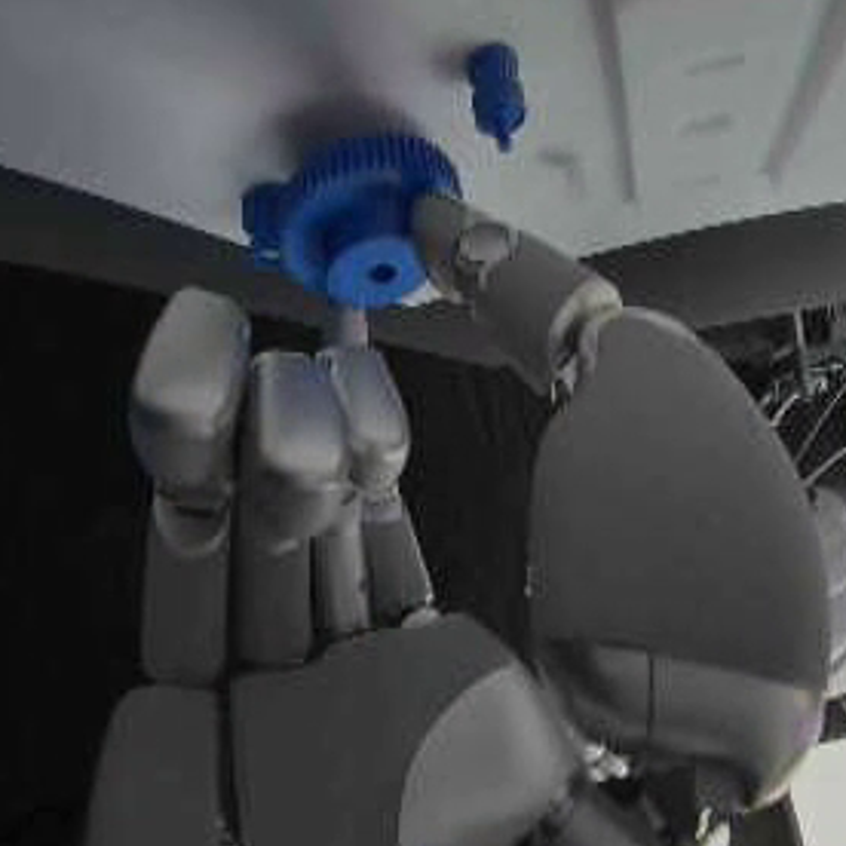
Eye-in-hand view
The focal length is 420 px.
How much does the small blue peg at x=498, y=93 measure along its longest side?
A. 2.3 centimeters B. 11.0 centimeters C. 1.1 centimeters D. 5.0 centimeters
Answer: A
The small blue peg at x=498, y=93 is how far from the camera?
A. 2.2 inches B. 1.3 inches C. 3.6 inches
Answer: C
